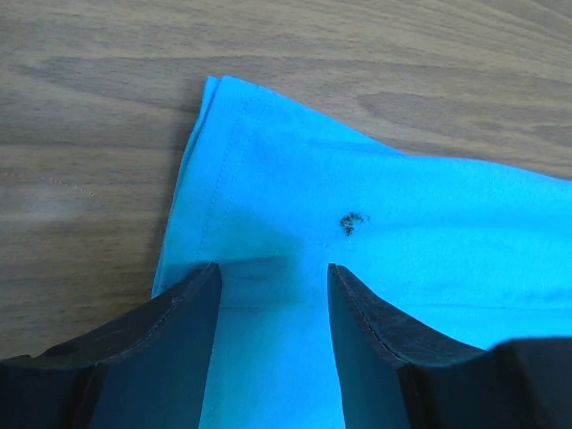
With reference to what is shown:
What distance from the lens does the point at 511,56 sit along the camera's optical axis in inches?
8.35

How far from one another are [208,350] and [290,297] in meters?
0.045

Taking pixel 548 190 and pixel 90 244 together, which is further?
pixel 548 190

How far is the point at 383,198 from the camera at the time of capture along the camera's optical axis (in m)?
0.173

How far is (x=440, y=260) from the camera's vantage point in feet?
0.626

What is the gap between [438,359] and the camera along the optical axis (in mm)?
65

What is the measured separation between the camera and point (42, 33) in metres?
0.128

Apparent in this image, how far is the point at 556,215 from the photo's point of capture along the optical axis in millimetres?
216

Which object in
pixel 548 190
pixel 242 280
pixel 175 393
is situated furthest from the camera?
pixel 548 190

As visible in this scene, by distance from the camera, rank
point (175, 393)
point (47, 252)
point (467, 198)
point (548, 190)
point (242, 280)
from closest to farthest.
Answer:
point (175, 393)
point (47, 252)
point (242, 280)
point (467, 198)
point (548, 190)

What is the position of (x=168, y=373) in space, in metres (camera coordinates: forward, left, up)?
(0.086, 0.025, -0.034)

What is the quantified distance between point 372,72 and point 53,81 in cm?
12.3

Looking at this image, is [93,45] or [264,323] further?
[264,323]

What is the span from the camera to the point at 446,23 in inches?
7.61

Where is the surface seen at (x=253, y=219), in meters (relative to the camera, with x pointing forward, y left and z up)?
(0.154, 0.012, -0.002)

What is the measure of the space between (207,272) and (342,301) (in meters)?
0.049

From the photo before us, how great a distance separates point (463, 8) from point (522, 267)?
0.439ft

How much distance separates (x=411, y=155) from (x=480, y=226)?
0.054m

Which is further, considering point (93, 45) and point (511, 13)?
point (511, 13)

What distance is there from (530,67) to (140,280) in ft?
0.732

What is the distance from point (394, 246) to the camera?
18.2cm

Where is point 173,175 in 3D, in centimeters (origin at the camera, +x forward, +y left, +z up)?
(14.7, 4.0, 1.4)

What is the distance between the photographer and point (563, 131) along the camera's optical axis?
0.233 meters
